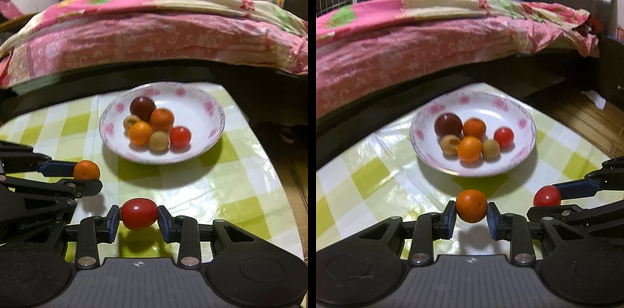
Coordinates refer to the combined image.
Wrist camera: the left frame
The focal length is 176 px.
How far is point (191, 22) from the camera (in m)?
0.25
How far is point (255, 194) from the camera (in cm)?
18.2
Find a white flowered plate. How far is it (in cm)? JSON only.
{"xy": [217, 111], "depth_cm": 23.6}
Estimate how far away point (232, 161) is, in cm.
21.6
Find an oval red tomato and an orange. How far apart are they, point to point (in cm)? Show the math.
Oval red tomato: at (139, 213), depth: about 13.3 cm
Orange: at (87, 169), depth: about 18.2 cm
Difference across the image: about 6.5 cm
Depth difference = 18.2 - 13.3 = 4.9 cm
Total distance = sqrt(difference across the image^2 + depth difference^2) = sqrt(6.5^2 + 4.9^2) = 8.1 cm
